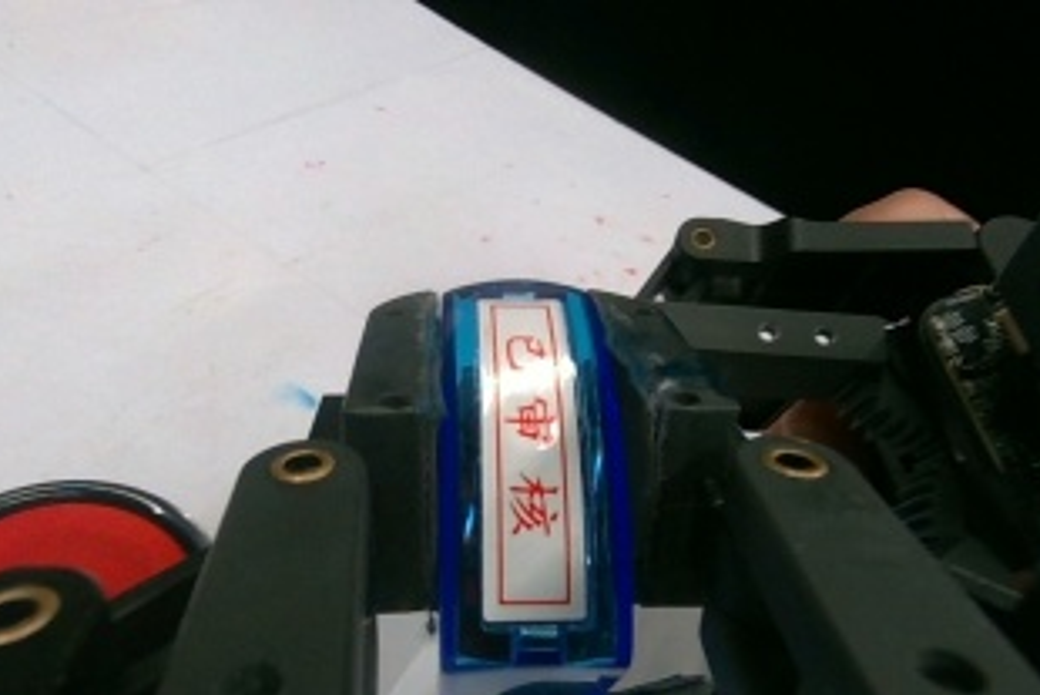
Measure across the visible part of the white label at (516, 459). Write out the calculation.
Actual size ≈ 1.2 cm
Endpoints: (481, 461), (578, 458)
Size in the image = sqrt((578 - 481)^2 + (461 - 458)^2) = 97 px
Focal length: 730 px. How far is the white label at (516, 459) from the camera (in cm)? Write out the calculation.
Depth = focal length * actual size / size in the image = 730 * 1.2 / 97 = 9.0 cm
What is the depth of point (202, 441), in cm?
20.7
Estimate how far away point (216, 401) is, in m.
0.218
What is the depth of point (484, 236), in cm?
32.4
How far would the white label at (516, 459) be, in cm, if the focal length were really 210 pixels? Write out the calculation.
Depth = focal length * actual size / size in the image = 210 * 1.2 / 97 = 2.6 cm
